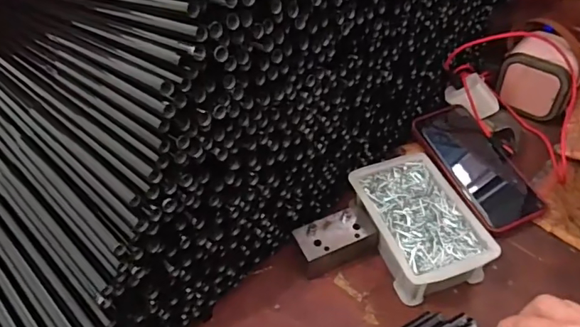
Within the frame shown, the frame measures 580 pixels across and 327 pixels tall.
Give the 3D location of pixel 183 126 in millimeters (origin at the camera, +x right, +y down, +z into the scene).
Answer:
(-80, -28, 359)

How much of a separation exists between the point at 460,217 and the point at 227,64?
27.9cm

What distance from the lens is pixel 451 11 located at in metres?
0.55

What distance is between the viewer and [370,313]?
1.505 ft

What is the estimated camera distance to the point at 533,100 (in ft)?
2.00

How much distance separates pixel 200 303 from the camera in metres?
0.43

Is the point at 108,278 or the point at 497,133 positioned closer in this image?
the point at 108,278

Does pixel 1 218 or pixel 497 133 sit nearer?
pixel 1 218

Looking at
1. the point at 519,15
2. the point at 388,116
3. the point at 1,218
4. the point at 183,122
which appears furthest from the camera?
the point at 519,15

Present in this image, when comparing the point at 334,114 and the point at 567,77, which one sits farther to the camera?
the point at 567,77

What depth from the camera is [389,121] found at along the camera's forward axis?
1.851 feet

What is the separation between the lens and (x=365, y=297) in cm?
47.1

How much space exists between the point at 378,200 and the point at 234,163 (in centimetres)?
17.1

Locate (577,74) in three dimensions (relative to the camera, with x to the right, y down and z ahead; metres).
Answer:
(0.350, -0.108, 0.581)

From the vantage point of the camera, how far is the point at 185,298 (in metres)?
0.42

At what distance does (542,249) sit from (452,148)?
49.2cm

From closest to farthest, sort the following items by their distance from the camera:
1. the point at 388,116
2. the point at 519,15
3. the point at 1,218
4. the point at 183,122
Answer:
1. the point at 183,122
2. the point at 1,218
3. the point at 388,116
4. the point at 519,15

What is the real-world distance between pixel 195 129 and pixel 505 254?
0.35 m

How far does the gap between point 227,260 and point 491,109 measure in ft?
1.26

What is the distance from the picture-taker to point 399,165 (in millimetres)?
529

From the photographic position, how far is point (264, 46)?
37.5cm

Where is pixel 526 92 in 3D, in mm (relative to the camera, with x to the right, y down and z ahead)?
(303, -91, 612)

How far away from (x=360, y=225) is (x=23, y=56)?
0.42m
